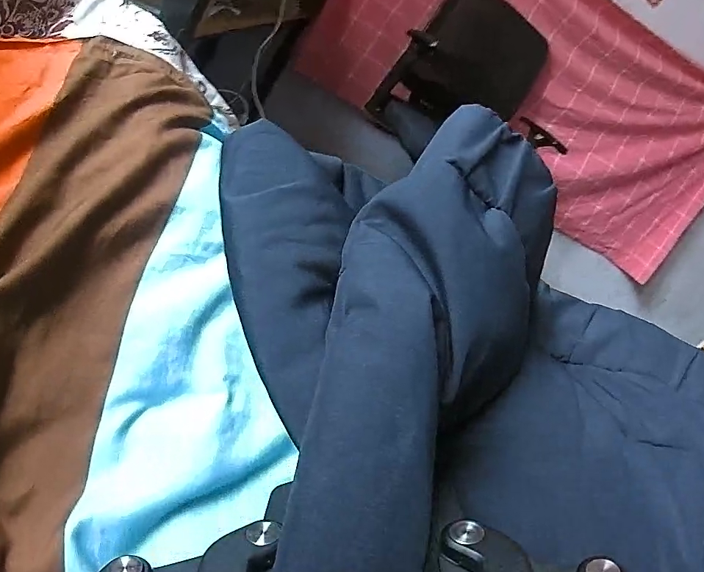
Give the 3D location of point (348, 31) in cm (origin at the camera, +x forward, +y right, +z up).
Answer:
(135.6, -1.3, 86.4)

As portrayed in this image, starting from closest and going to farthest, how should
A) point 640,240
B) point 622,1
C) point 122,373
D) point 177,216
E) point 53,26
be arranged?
1. point 122,373
2. point 177,216
3. point 53,26
4. point 622,1
5. point 640,240

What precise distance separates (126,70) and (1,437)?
0.327m

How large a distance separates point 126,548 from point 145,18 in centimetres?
53.7

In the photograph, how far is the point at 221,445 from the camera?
0.823 feet

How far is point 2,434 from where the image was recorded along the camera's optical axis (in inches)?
7.70

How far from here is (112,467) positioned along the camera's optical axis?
224 mm

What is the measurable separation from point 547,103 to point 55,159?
161.2 centimetres

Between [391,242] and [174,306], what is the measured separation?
0.630 feet

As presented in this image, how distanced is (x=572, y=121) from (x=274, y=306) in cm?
168.0

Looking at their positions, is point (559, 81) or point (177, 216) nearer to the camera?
point (177, 216)

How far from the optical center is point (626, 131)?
1460 millimetres

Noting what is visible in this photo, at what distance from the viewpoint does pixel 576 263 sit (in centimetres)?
184.0

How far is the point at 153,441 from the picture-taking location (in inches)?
9.58

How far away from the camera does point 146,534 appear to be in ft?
0.678

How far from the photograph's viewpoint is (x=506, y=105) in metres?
1.373

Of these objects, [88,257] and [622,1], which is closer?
[88,257]

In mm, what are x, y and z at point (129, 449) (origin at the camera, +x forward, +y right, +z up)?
(235, -134, -95)

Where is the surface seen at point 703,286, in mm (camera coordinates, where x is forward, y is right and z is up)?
(1779, 1772, 46)

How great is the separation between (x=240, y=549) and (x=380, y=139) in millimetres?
1688

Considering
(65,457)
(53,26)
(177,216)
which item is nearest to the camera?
(65,457)

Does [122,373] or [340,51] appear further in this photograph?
[340,51]

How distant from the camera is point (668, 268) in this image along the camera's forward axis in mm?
1770
